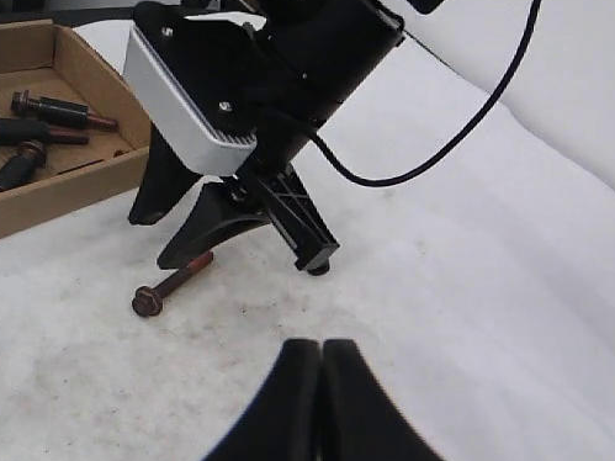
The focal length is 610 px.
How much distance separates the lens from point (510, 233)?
2.036 ft

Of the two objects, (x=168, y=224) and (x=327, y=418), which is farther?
(x=168, y=224)

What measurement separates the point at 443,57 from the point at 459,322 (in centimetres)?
48.8

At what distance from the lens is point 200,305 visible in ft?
1.330

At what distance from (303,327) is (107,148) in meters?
0.205

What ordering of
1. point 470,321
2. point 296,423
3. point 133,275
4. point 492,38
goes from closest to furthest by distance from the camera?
1. point 296,423
2. point 133,275
3. point 470,321
4. point 492,38

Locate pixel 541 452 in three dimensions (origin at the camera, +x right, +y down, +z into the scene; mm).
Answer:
(165, 156, 437)

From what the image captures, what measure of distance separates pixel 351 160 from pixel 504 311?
200 millimetres

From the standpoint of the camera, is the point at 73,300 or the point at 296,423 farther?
the point at 73,300

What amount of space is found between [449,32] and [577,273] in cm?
39.4

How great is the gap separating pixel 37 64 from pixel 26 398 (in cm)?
29.3

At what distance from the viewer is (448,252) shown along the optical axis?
0.556 metres

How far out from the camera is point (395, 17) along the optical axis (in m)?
0.297

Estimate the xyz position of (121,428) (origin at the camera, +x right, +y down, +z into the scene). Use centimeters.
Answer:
(-9.9, 10.6, 33.1)

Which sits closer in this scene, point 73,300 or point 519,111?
point 73,300

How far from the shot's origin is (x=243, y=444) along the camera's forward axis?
0.080 meters

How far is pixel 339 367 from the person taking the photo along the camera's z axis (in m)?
0.102

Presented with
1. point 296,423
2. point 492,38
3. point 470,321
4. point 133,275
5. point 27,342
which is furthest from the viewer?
point 492,38

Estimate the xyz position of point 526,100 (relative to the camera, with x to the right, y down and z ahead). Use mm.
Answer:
(289, -172, 801)

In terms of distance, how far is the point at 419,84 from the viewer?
30.92 inches

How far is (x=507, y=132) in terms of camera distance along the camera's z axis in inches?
31.00

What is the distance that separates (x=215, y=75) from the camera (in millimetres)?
255

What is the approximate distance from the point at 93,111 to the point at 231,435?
1.500 ft
